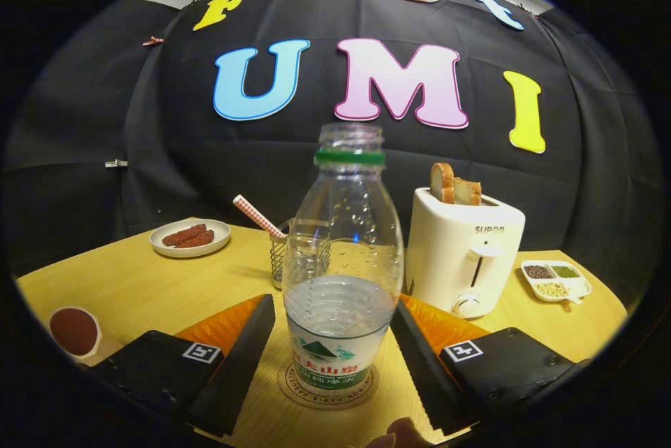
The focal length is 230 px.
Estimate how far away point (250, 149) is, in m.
0.62
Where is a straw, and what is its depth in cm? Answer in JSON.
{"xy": [258, 217], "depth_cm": 28.2}
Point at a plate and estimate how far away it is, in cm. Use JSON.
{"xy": [172, 249], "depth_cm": 37.2}
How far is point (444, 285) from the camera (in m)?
0.22
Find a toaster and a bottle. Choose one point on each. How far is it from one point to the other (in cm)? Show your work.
Toaster: pixel (464, 252), depth ≈ 20.7 cm
Bottle: pixel (341, 273), depth ≈ 9.4 cm
Difference in the image plane ≈ 13.5 cm
Depth difference = 20.7 - 9.4 = 11.3 cm
Distance = sqrt(difference in the image plane^2 + depth difference^2) = sqrt(13.5^2 + 11.3^2) = 17.6 cm
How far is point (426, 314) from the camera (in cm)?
10.9
